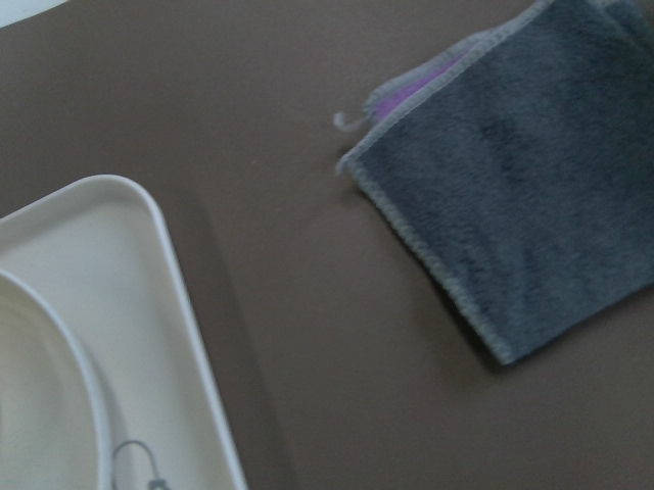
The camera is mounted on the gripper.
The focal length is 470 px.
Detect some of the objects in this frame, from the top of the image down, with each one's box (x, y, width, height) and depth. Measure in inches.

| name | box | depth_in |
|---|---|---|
| gray cloth | [341, 0, 313, 363] | 7.5 |
| white tray | [0, 176, 246, 314] | 9.1 |
| white bowl | [0, 271, 111, 219] | 8.2 |

